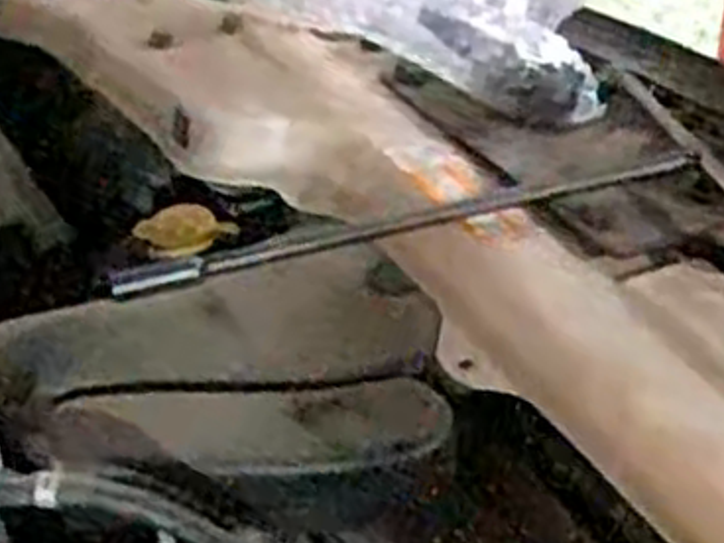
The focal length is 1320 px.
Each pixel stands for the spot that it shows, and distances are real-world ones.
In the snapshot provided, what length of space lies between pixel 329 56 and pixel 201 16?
3.57 inches

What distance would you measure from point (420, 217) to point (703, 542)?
0.716ft

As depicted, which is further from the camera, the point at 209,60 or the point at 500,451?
the point at 209,60

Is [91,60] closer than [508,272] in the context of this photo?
No

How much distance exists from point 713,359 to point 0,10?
1.811 feet

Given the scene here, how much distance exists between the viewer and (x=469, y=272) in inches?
24.57

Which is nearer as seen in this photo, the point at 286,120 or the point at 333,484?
the point at 333,484

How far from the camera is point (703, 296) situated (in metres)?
0.58

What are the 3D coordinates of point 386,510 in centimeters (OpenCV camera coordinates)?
(1.1, 10.6, 58.4)

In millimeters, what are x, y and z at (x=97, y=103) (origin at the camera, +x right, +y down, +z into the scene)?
(-166, -105, 831)

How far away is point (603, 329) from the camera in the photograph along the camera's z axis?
58.8 cm

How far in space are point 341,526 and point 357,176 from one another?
20.2cm

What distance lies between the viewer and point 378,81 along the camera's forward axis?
0.75m

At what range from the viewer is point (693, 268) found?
0.59 meters

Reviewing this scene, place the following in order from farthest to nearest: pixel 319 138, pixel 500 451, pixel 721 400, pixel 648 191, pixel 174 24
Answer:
pixel 174 24 → pixel 319 138 → pixel 648 191 → pixel 500 451 → pixel 721 400

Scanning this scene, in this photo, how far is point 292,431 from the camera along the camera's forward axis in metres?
0.59

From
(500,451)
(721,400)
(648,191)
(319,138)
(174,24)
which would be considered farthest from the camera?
(174,24)

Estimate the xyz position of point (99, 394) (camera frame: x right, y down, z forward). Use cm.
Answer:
(-11.7, 5.5, 58.7)

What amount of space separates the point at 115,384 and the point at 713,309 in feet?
0.87

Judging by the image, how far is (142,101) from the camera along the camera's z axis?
77.5 centimetres

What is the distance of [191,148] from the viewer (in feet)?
2.42

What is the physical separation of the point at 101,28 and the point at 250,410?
1.123ft

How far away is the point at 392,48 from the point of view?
0.75 meters
